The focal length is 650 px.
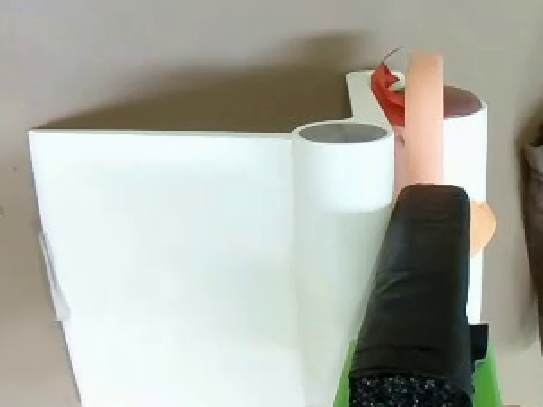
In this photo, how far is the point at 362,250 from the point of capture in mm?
162

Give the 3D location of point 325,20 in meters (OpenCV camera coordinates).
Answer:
(0.020, -0.070, 0.242)

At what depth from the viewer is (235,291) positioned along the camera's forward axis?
0.192 metres

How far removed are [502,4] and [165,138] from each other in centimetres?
19.9

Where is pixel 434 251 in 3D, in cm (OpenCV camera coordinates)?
(3.5, 1.1, 13.9)

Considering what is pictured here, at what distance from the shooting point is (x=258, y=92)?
23.6 cm

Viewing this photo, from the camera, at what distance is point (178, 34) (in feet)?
0.695

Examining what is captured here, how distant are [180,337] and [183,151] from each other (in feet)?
0.202

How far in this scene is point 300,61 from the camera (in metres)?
0.242

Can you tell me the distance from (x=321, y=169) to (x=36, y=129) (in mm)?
94

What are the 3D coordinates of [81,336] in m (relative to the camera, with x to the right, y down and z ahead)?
(-0.066, 0.046, 0.217)

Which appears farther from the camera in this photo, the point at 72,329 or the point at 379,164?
the point at 72,329

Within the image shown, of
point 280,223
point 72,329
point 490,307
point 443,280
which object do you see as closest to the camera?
point 443,280

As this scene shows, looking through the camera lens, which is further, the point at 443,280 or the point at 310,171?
the point at 310,171

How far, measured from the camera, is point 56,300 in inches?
8.40

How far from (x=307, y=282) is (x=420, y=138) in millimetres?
49

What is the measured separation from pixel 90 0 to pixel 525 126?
0.244 metres

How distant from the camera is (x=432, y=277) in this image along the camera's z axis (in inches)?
5.01

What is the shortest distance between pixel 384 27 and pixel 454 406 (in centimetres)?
19.4

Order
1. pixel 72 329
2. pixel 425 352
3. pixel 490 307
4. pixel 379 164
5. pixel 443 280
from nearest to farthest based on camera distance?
pixel 425 352 < pixel 443 280 < pixel 379 164 < pixel 72 329 < pixel 490 307

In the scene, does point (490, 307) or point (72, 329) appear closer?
point (72, 329)

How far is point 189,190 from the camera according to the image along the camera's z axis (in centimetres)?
18.6

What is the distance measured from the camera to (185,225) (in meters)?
0.190
